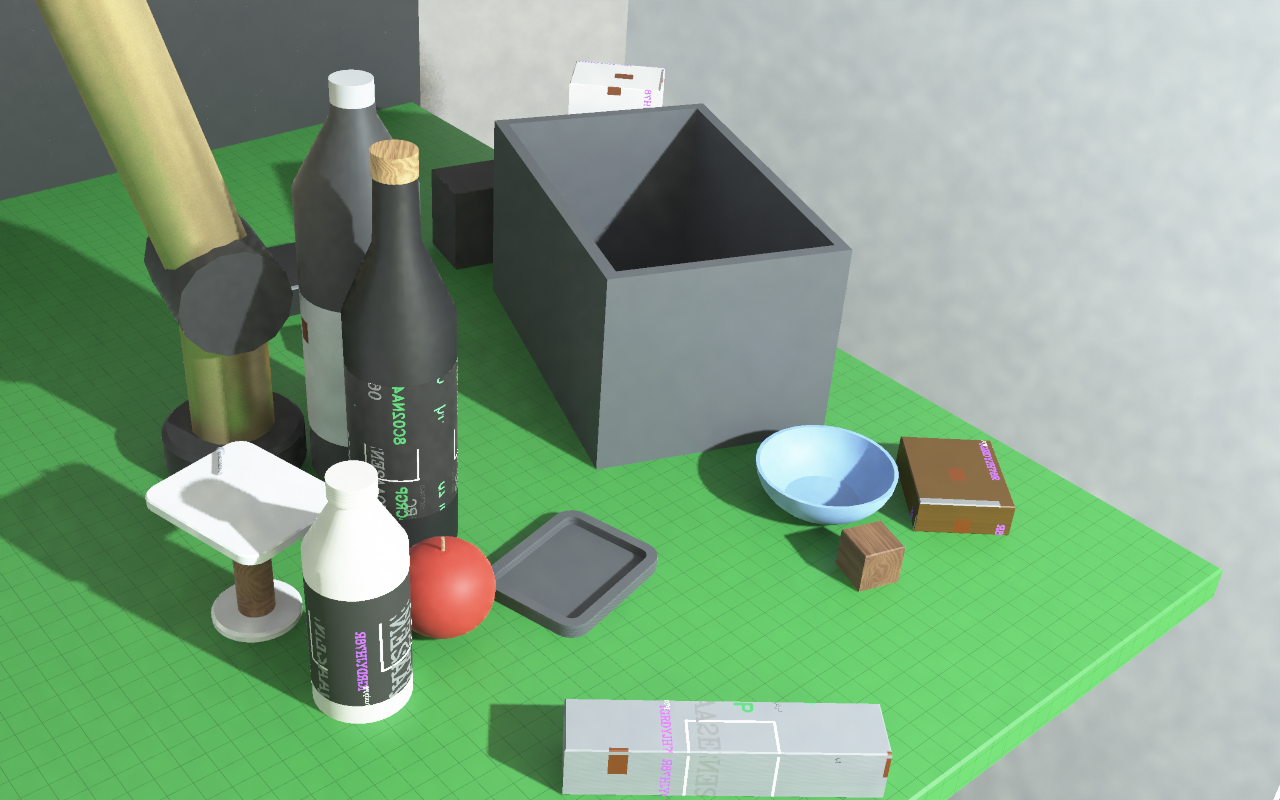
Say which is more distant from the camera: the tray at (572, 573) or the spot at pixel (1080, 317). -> spot at pixel (1080, 317)
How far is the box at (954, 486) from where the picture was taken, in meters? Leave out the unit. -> 1.106
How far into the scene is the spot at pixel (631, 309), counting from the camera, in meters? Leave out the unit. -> 1.071
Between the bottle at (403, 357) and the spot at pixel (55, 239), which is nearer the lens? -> bottle at (403, 357)
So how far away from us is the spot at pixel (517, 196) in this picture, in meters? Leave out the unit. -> 1.244
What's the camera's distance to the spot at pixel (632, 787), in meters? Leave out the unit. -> 0.864
